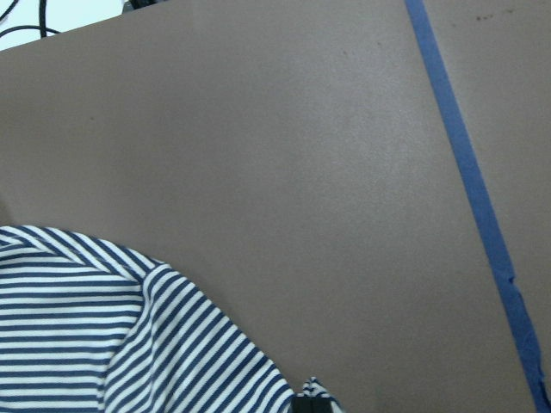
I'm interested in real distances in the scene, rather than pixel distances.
The Euclidean distance from point 38,274 to point 416,44 measures 10 inches.
The Euclidean distance from point 235,209 to point 141,399 measures 4 inches.
The Euclidean distance from point 367,49 to point 106,348 measures 9 inches.
From the viewpoint of this photo, point 52,111 is 11 inches away.
The distance between the lens and point 235,209 is 9 inches.
